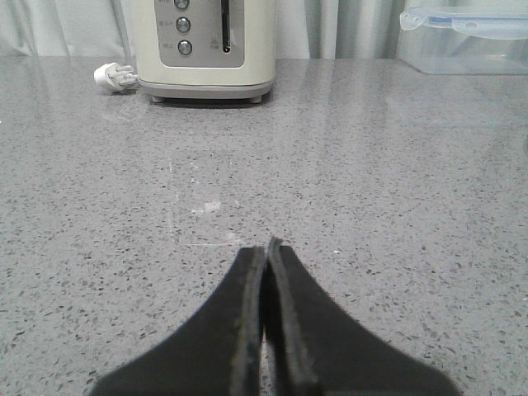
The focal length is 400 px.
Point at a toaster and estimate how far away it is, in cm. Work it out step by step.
Position in the image: (202, 49)
Edges: (136, 51), (275, 51)
Size in pixels = 275 - 136 = 139 px
Actual size ≈ 13.9 cm
Depth = focal length · actual size / size in pixels = 400 · 13.9 / 139 = 40.0 cm
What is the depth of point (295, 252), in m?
0.22
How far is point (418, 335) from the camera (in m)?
0.18
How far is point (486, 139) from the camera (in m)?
0.37
